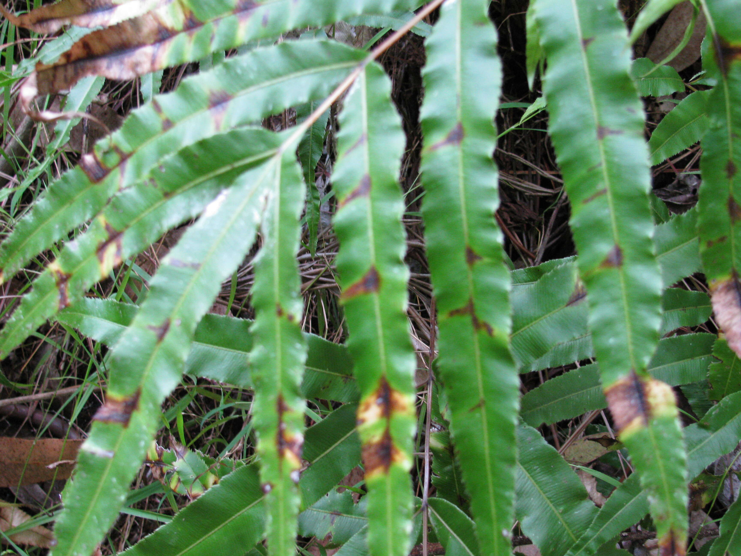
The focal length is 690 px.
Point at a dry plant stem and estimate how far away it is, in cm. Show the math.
Location: (579, 429)
Endpoints: (559, 453), (597, 409)
Apparent span = sqrt((597 - 559)^2 + (453 - 409)^2) = 58 px
Real span ≈ 2.5 cm
Depth = focal length * real span / apparent span = 690 * 2.5 / 58 = 29.7 cm
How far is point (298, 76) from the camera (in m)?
0.16
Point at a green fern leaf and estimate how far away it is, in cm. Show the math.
Location: (221, 348)
Endpoints: (63, 310), (354, 379)
Apparent span = sqrt((354 - 63)^2 + (379 - 310)^2) = 299 px
Real span ≈ 9.3 cm
Depth = focal length * real span / apparent span = 690 * 9.3 / 299 = 21.5 cm
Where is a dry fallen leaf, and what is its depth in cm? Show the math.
Location: (590, 448)
Endpoints: (564, 457), (616, 440)
Apparent span = sqrt((616 - 564)^2 + (457 - 440)^2) = 55 px
Real span ≈ 2.4 cm
Depth = focal length * real span / apparent span = 690 * 2.4 / 55 = 30.1 cm
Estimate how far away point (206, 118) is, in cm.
15.6
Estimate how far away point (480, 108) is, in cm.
14.9
